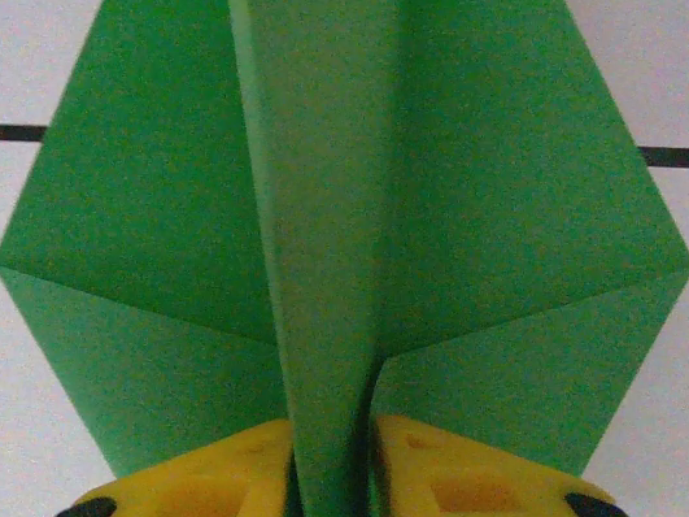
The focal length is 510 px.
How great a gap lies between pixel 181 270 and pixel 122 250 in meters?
0.014

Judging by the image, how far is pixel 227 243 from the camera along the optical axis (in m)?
0.108

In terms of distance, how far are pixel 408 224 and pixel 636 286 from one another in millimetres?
46

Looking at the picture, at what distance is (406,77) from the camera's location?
0.341ft

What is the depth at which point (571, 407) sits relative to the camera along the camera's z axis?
10.0 centimetres

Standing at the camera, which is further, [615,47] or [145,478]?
[615,47]

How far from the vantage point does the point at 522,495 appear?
66mm

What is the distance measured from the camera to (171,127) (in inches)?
4.27

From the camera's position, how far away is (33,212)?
11.0 cm

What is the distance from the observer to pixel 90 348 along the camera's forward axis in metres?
0.108

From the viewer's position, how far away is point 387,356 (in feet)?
0.339

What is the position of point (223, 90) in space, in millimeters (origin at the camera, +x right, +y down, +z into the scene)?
(-26, -36, 108)

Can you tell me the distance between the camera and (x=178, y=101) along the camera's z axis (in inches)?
4.27

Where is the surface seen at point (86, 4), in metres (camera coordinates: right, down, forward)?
(-0.059, -0.058, 0.114)

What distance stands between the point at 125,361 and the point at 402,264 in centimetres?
6.2

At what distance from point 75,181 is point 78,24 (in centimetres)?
3.7

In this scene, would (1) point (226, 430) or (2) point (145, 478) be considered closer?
(2) point (145, 478)

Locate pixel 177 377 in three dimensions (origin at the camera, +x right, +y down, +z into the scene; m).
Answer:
(-0.035, 0.025, 0.106)

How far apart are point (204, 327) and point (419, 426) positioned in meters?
0.049

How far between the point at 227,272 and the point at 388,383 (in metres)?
0.040

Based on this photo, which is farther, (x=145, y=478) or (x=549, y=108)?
(x=549, y=108)
